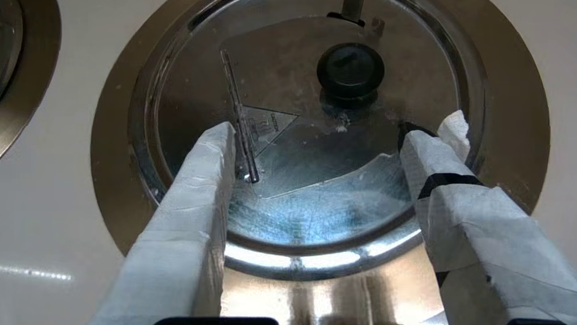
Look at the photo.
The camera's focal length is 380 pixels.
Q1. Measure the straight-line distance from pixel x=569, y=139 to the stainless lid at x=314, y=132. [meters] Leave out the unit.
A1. 0.152

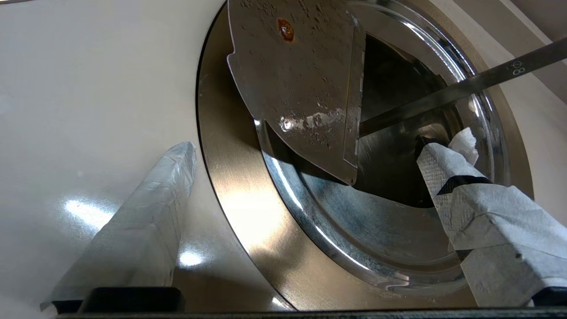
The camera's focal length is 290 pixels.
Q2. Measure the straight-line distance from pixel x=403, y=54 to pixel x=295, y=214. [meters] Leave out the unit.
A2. 0.173

